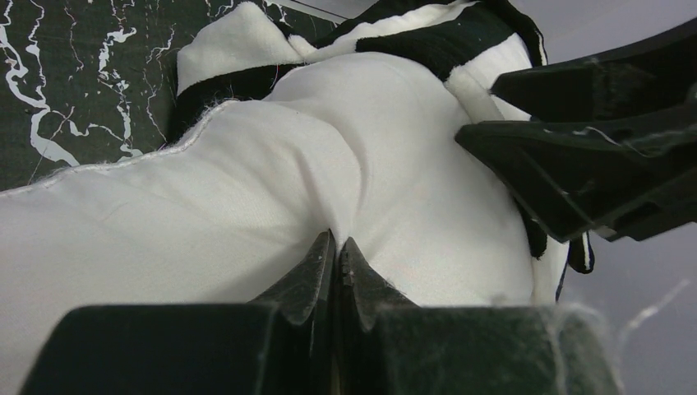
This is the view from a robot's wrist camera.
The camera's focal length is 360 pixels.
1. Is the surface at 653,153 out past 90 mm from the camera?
Yep.
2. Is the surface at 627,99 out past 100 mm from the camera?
Yep.
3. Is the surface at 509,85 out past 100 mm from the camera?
Yep.
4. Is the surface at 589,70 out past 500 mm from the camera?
Nope.
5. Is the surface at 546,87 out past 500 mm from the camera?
Nope.
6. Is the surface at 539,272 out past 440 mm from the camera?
Nope.
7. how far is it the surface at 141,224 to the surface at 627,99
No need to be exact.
Approx. 233 mm.
